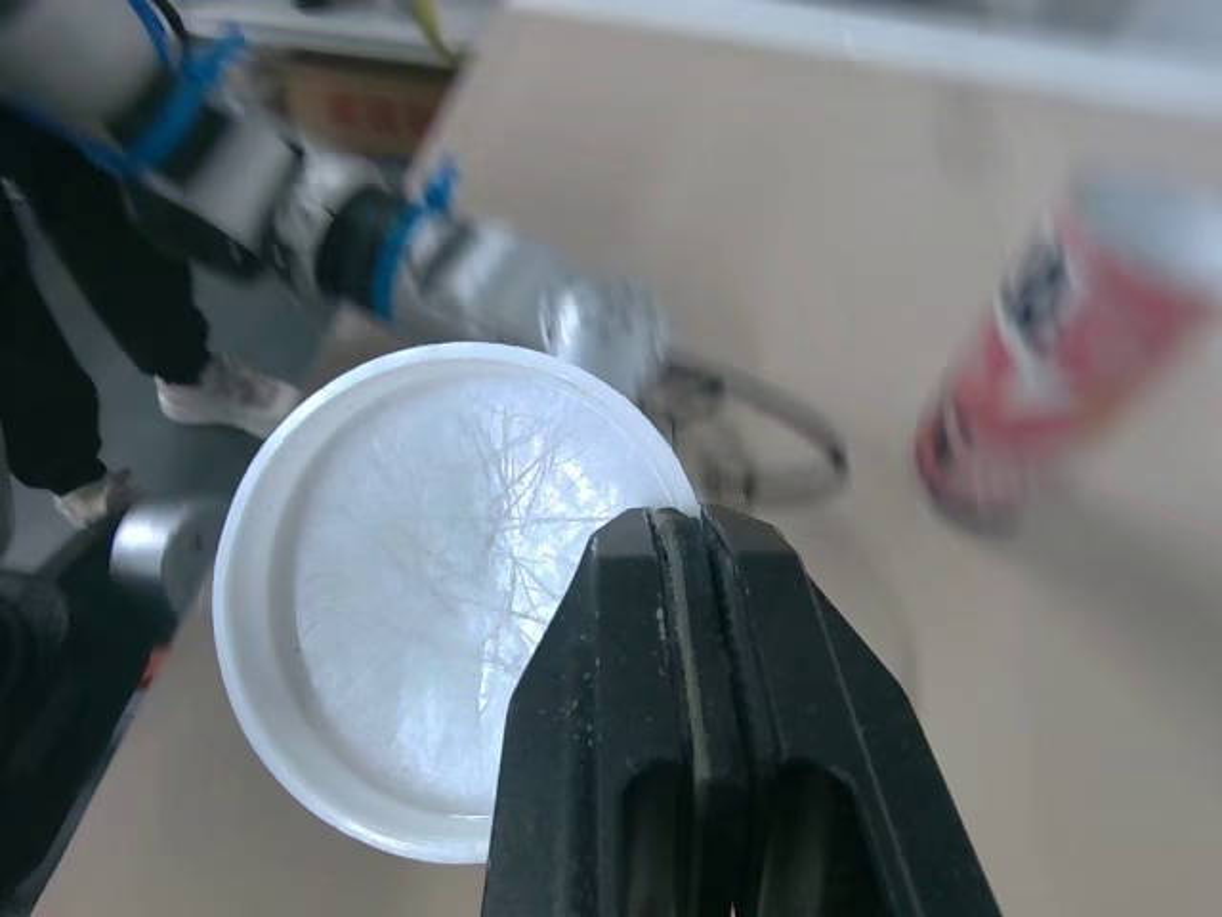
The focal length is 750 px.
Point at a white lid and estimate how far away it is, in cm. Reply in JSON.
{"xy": [409, 524], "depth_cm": 11.3}
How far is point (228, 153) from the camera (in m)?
0.311
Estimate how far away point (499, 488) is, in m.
0.113
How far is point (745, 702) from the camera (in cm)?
6.1
